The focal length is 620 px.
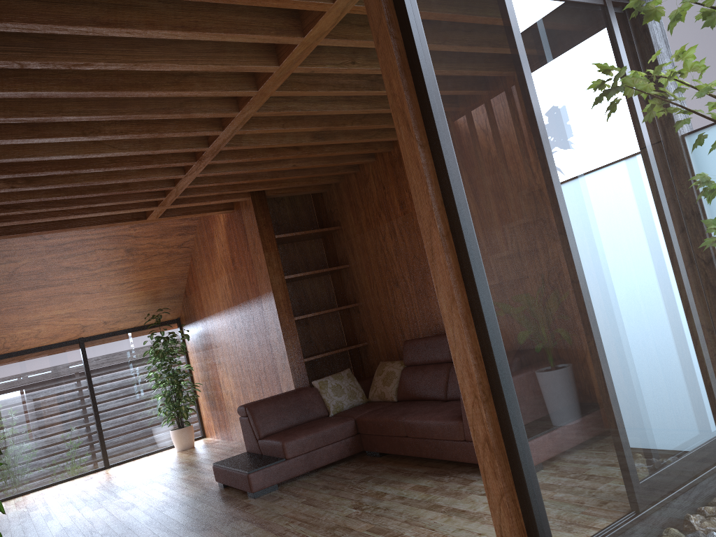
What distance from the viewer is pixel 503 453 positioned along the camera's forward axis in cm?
218

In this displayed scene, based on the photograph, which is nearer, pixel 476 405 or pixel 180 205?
pixel 476 405

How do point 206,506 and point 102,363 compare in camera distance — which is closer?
point 206,506

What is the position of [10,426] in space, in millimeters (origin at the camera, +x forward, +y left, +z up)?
(6818, 3937, -1702)

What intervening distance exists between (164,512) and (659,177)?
4087 millimetres

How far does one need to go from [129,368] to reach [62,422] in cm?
93

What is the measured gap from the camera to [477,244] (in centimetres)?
218

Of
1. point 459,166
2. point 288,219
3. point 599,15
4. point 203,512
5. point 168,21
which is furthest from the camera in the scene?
point 288,219

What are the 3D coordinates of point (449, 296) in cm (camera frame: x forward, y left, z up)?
(222, -29, -9)

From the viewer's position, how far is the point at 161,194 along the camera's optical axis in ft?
15.9

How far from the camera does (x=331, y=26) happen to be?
2710 millimetres

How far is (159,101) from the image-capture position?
3.23 m

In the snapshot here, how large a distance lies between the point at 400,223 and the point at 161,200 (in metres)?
1.94

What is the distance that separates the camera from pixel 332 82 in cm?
348

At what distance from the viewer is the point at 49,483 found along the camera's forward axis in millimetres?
6917

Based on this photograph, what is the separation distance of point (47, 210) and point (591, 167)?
13.0ft

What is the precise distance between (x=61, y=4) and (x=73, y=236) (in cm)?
431

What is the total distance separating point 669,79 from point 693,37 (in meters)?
0.11

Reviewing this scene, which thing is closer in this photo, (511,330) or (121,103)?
(511,330)

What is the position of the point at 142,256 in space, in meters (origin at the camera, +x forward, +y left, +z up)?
(6.78, 2.47, 0.17)

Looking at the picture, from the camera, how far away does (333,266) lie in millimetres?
6178

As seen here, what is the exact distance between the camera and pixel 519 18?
6.14 feet

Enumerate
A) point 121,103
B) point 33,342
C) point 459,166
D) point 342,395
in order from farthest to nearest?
1. point 33,342
2. point 342,395
3. point 121,103
4. point 459,166
